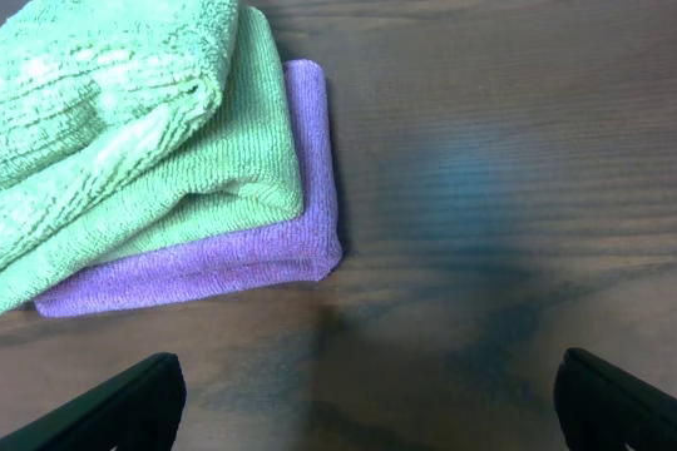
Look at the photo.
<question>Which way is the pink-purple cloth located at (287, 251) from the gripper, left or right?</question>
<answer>Left, judging by the image.</answer>
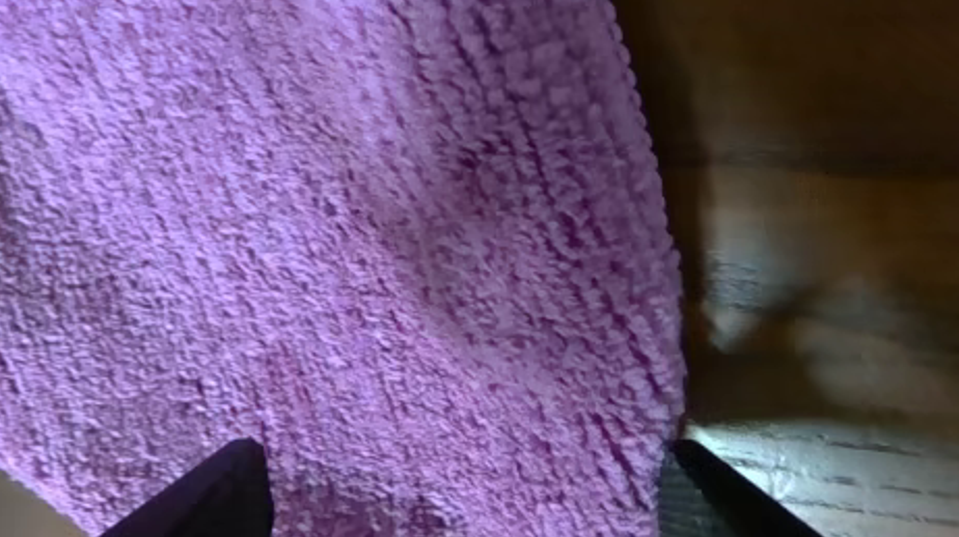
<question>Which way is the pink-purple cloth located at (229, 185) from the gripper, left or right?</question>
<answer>Left, judging by the image.</answer>
